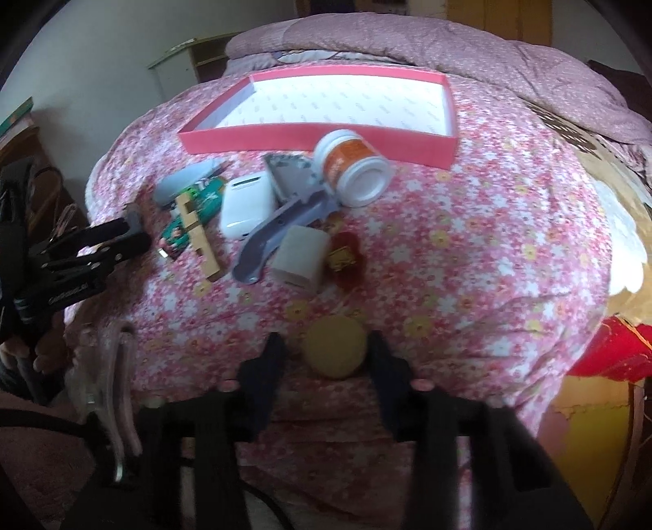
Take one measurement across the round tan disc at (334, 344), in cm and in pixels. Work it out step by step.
Actual size ≈ 3.0 cm
Edge pixels: (326, 376), (343, 315)
Apparent size = √((343 − 326)² + (376 − 315)²) = 63 px
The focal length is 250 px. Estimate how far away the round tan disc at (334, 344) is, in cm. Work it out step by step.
Depth = focal length × actual size / apparent size = 250 × 3.0 / 63 = 11.9 cm
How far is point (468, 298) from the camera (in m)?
0.12
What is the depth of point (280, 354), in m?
0.10
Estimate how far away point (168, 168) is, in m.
0.24
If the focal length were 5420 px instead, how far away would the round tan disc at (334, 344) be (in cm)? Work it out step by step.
Depth = focal length × actual size / apparent size = 5420 × 3.0 / 63 = 258.1 cm
